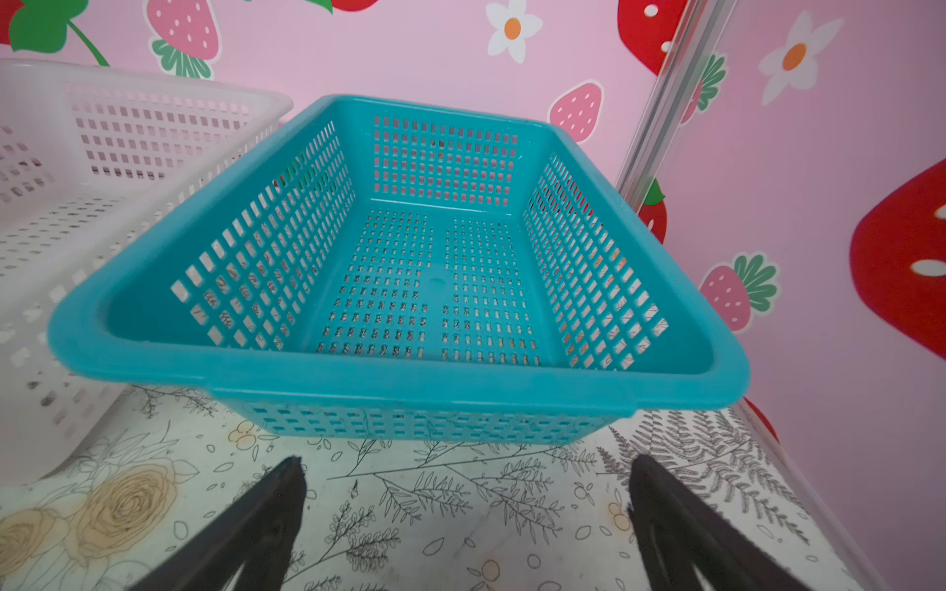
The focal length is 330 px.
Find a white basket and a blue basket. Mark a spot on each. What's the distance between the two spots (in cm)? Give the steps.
White basket: at (100, 130), depth ≈ 32.7 cm
Blue basket: at (412, 278), depth ≈ 30.8 cm
Difference in the image plane ≈ 34.1 cm
Depth difference = 32.7 − 30.8 = 1.9 cm
Total distance = √(difference in the image plane² + depth difference²) = √(34.1² + 1.9²) = 34.2 cm
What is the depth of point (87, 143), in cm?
33.1
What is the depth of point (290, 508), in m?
0.088
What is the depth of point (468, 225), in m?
0.393
